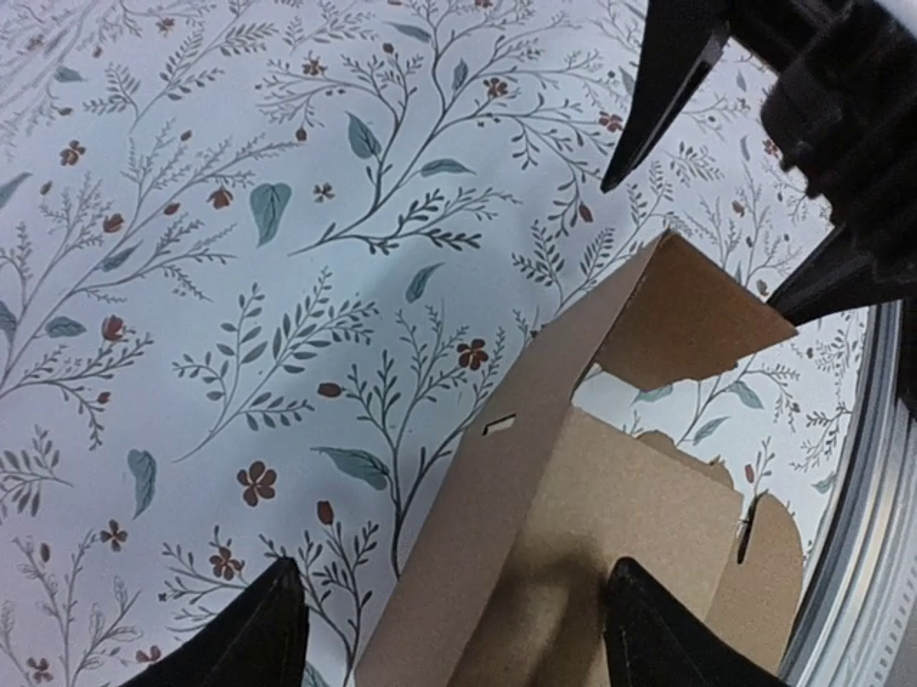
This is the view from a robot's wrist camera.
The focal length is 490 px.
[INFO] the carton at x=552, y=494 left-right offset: 0.020m to the right.
